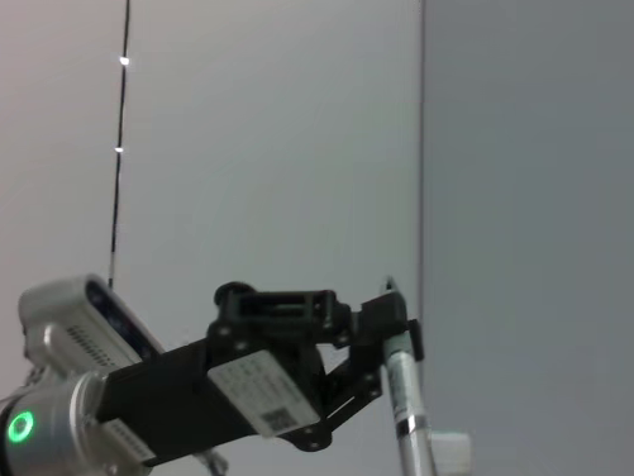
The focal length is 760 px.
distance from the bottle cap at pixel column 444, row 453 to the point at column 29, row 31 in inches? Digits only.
24.7
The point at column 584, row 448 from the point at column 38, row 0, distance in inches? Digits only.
26.6
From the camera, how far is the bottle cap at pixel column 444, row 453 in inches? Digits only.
14.4
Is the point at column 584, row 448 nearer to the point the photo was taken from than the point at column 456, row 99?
Yes
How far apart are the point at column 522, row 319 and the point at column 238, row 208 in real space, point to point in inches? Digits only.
12.7
